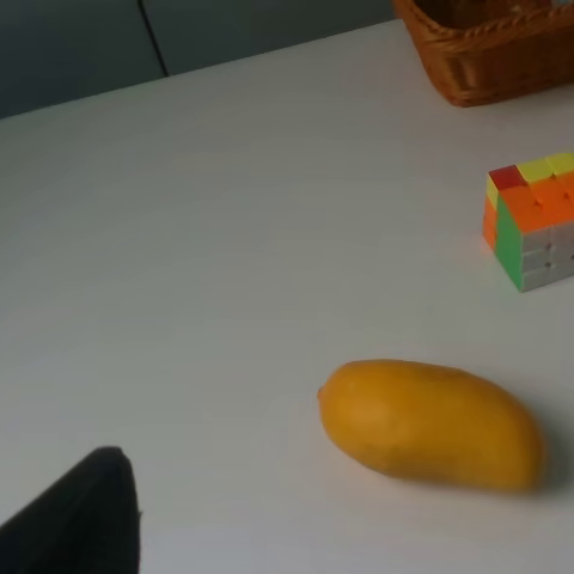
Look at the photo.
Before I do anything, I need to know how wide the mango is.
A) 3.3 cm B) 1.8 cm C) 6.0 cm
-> C)
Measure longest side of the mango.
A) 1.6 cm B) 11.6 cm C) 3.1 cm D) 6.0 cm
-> B)
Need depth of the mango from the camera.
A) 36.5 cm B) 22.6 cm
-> A)
